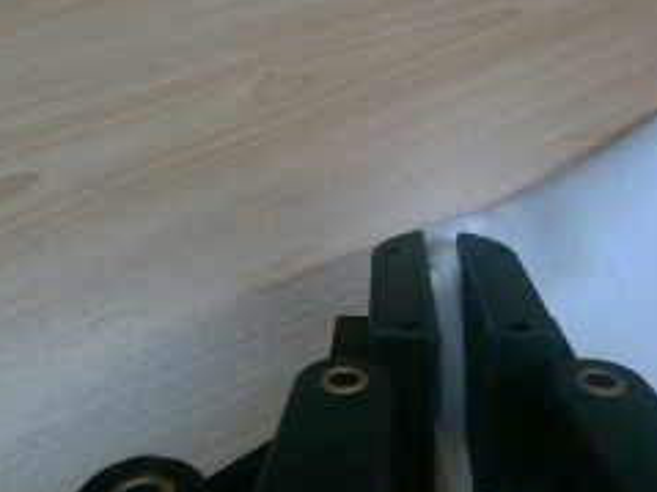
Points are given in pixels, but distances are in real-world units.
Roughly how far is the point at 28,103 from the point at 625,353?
6.93 inches

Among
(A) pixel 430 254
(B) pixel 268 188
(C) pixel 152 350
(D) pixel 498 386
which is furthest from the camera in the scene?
(B) pixel 268 188

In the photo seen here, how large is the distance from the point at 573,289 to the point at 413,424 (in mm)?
94

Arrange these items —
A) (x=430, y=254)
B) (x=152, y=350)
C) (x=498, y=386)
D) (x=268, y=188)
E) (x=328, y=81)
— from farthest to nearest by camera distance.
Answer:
1. (x=328, y=81)
2. (x=268, y=188)
3. (x=152, y=350)
4. (x=430, y=254)
5. (x=498, y=386)

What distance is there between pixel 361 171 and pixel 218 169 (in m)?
0.041

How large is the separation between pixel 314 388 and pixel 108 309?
92mm

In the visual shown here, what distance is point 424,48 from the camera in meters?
0.206

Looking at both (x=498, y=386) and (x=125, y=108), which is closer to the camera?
(x=498, y=386)

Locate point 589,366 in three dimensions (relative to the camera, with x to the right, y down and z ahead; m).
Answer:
(0.032, 0.015, 0.070)

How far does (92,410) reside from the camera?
0.448ft

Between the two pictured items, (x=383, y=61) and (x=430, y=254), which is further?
(x=383, y=61)

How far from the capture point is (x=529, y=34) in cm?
21.7

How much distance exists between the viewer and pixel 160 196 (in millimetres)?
165

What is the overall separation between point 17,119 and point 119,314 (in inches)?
2.63

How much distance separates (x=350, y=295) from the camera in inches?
6.17

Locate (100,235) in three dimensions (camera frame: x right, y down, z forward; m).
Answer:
(-0.058, -0.003, 0.157)

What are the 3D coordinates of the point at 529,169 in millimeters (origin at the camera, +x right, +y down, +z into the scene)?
(64, -24, 185)

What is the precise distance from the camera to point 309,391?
7.1 cm

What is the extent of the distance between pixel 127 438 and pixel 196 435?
0.047 ft

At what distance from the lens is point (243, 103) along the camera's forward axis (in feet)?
0.602

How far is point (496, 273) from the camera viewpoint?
91 millimetres

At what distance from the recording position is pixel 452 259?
0.388 feet

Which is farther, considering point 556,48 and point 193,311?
point 556,48
